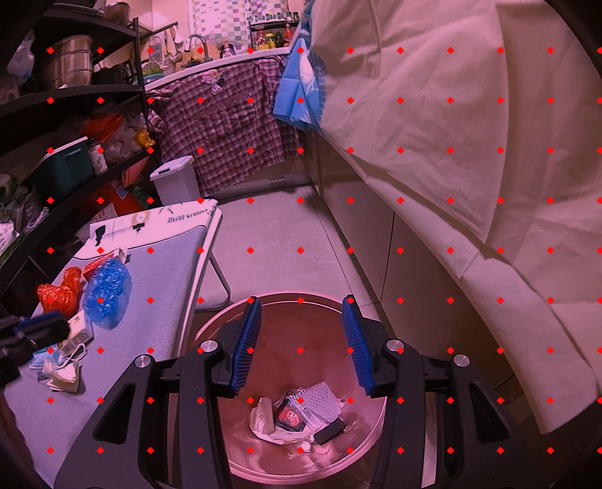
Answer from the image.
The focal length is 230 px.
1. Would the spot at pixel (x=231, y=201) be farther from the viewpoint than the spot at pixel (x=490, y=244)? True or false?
true
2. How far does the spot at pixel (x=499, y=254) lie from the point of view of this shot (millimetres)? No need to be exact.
102 mm
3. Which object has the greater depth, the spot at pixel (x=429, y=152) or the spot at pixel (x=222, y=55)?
the spot at pixel (x=222, y=55)
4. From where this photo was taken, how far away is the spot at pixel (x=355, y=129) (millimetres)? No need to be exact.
297 mm
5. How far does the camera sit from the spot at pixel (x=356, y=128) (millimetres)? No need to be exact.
294 mm
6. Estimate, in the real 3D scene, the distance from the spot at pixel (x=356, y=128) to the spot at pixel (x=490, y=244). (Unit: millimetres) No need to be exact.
254 mm
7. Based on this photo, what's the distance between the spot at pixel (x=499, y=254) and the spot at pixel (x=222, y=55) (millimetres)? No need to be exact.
1865 mm
